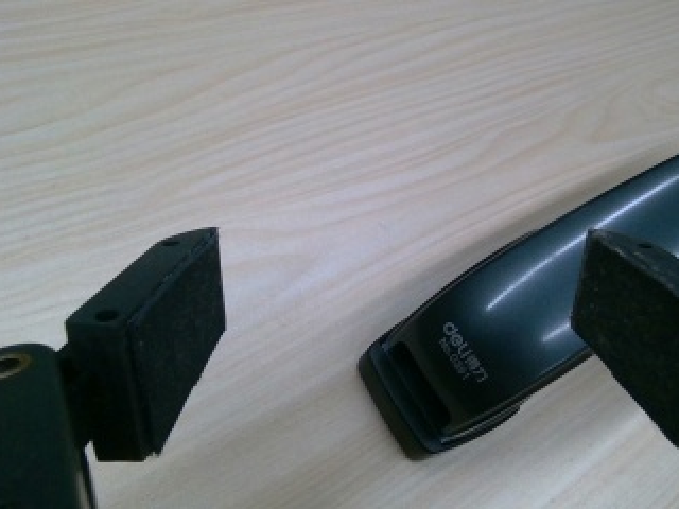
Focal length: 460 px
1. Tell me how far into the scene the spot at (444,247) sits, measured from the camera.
22.1 centimetres
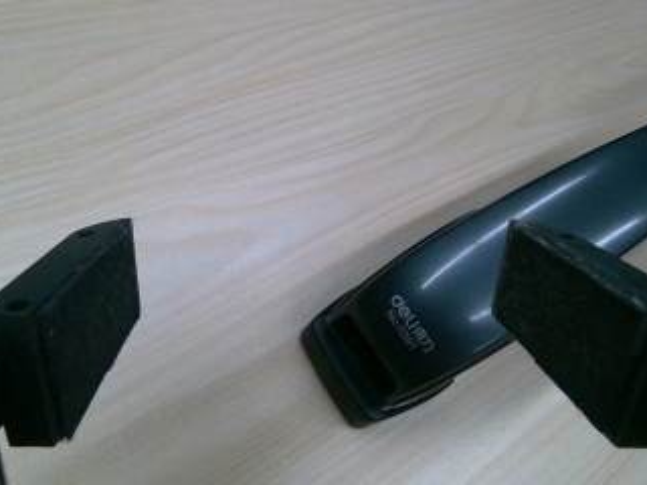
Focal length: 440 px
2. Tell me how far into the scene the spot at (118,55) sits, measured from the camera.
23.5 centimetres
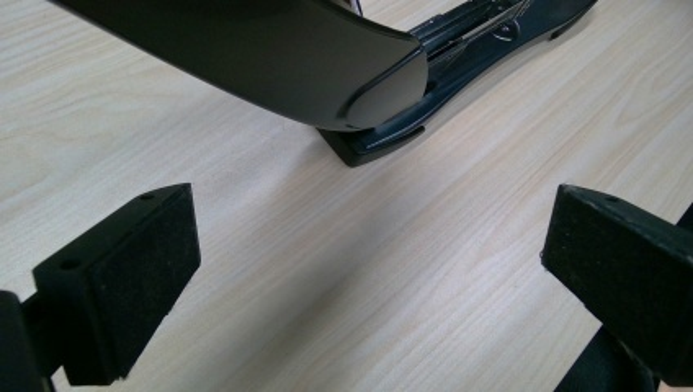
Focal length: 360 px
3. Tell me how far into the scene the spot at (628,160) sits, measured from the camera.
22.6 centimetres
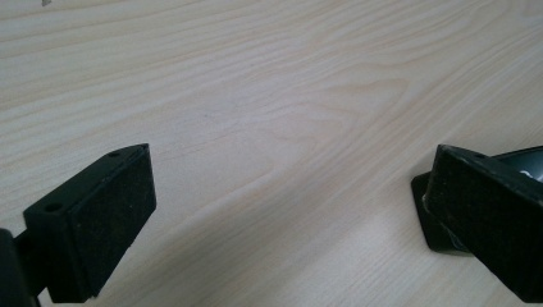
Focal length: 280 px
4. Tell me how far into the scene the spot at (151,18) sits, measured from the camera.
17.0 centimetres
